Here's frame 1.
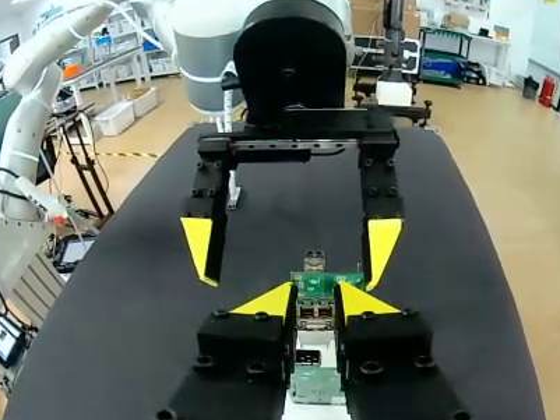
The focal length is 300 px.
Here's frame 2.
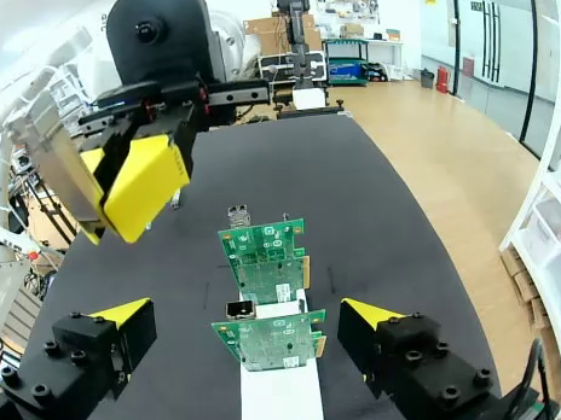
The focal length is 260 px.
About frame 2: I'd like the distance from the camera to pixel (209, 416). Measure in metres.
0.19
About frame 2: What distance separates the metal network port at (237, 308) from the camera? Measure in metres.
0.13
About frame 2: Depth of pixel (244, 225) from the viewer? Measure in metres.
0.19
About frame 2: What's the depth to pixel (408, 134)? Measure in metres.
2.09
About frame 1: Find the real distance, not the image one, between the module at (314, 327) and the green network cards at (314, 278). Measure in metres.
0.06
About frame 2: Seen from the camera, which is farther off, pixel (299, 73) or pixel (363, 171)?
pixel (299, 73)
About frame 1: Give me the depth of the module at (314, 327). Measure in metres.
0.16
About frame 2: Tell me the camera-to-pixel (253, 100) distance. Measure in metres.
0.14
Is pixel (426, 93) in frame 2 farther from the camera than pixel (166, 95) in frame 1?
no
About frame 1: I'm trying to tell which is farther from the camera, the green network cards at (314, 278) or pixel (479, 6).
pixel (479, 6)
